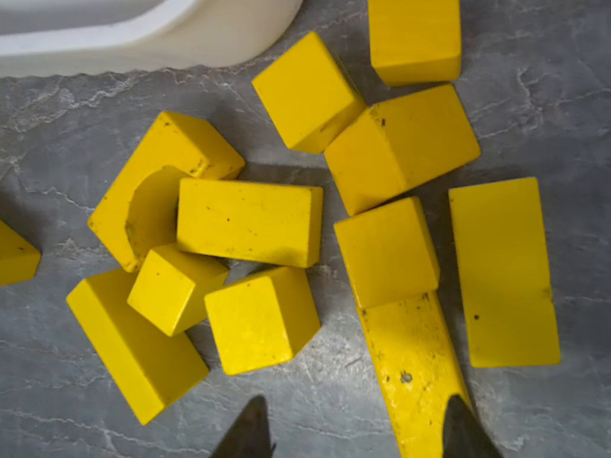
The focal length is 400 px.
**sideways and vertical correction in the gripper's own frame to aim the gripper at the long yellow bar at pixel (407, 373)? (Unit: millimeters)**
20 right, then 32 down

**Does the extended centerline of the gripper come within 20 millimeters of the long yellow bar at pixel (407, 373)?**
No.

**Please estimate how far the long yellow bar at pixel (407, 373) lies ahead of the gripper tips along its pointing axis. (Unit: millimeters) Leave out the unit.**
42

